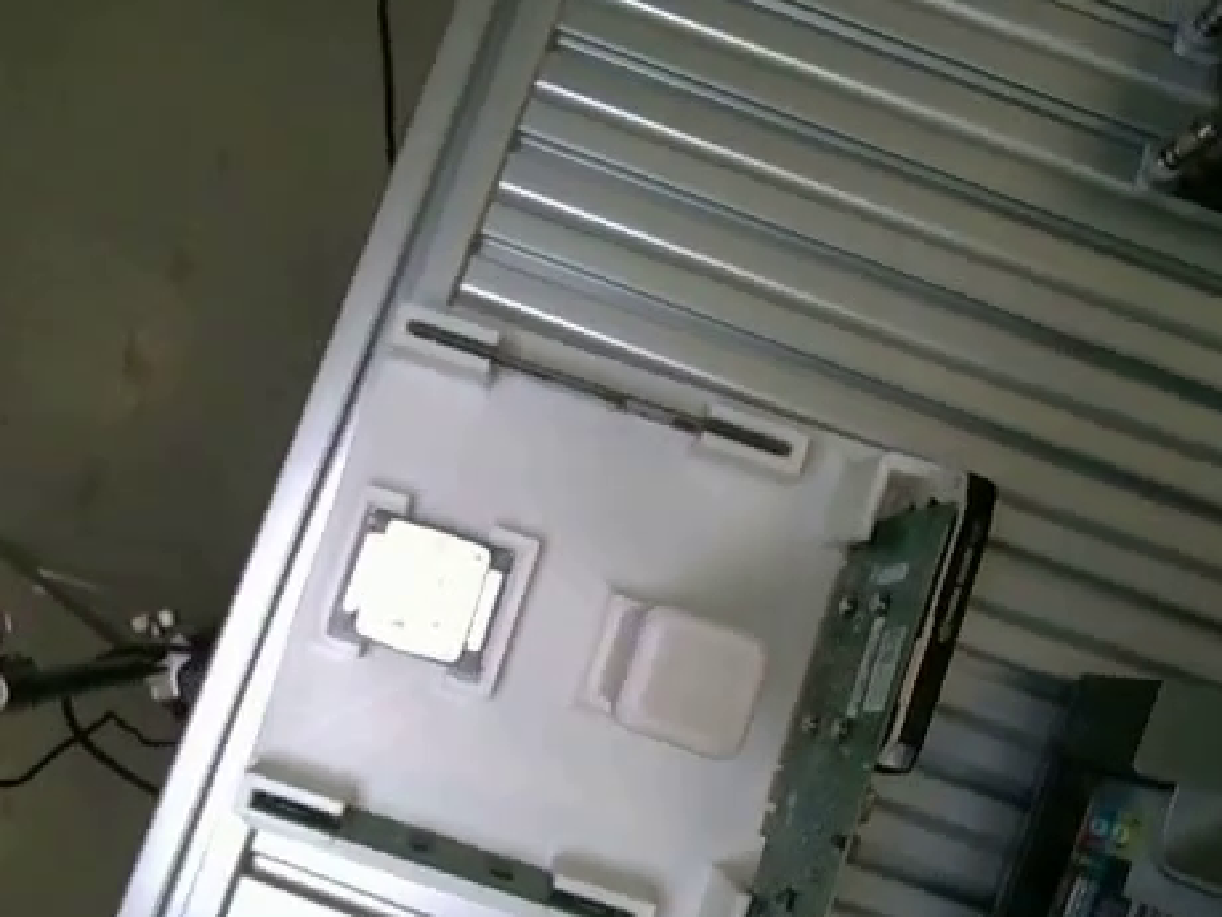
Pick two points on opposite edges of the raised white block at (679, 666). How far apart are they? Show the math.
Real size ≈ 2.8 cm
Edges: (654, 738), (697, 618)
Size in pixels = √((697 − 654)² + (738 − 618)²) = 127 px
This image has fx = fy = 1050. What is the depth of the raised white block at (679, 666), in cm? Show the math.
Distance from the camera = focal length × real size / size in pixels = 1050 × 2.8 / 127 = 23.1 cm
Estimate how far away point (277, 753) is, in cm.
37.1
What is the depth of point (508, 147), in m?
0.382
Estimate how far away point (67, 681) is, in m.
0.641
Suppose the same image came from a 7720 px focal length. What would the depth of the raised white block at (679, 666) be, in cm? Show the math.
Distance from the camera = focal length × real size / size in pixels = 7720 × 2.8 / 127 = 170.2 cm
